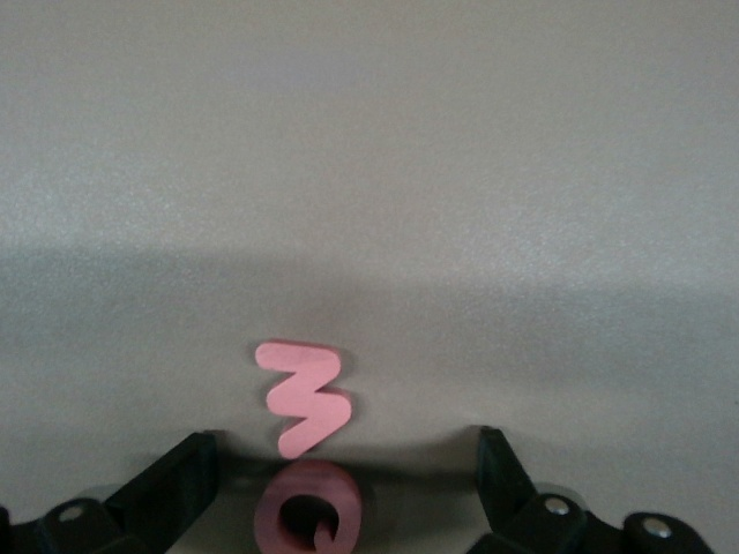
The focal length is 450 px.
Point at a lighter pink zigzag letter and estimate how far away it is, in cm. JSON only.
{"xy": [304, 396], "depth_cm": 13.4}
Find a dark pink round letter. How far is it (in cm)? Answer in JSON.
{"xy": [310, 509], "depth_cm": 14.0}
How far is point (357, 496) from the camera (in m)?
0.13
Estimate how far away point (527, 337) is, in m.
0.14
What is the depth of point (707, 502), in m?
0.15
